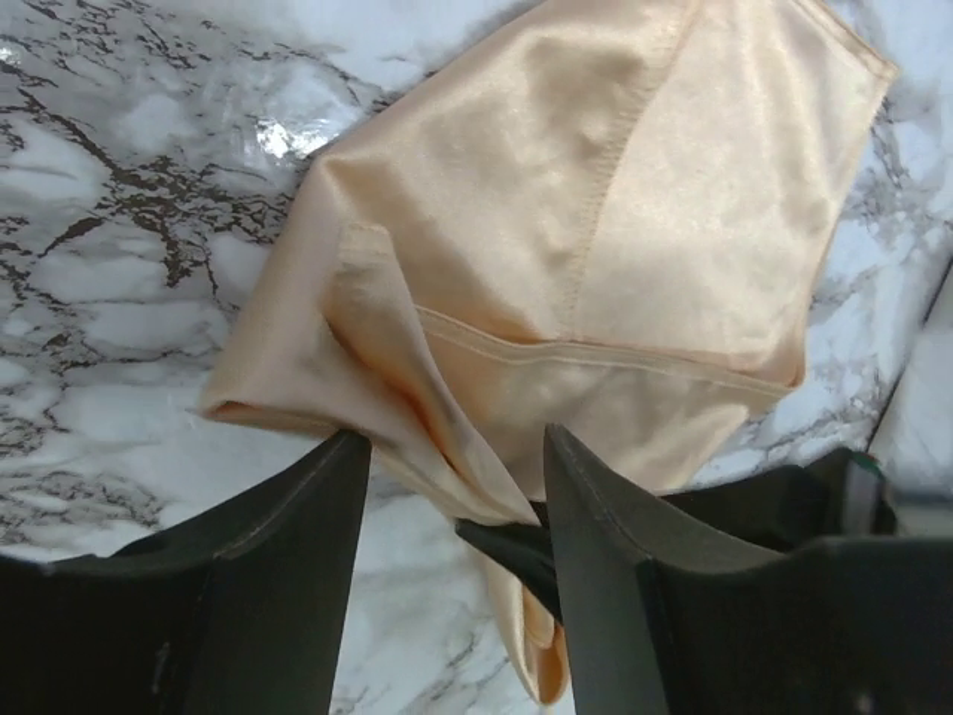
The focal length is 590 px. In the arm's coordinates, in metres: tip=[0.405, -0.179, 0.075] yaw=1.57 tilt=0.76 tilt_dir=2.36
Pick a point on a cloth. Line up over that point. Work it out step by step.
Cloth: at (577, 234)
Spot straight below the gripper: (405, 400)
Error right in the image: about 0.082 m
Error up in the image: about 0.038 m
Image right, in the arm's axes = (cos(yaw), sin(yaw)) = (cos(1.57), sin(1.57)) = (0.001, 1.000)
Image up, in the arm's axes = (-sin(yaw), cos(yaw)) = (-1.000, 0.001)
Move = error right * image right + error up * image up = 0.082 * (0.001, 1.000) + 0.038 * (-1.000, 0.001) = (-0.038, 0.082) m
New position = tip + move = (0.405, -0.179) + (-0.038, 0.082) = (0.367, -0.097) m
Length of the move = sqrt((-0.038)^2 + 0.082^2) = 0.090 m
Already lined up (within 0.02 m)? 0.090 >= 0.02, so no
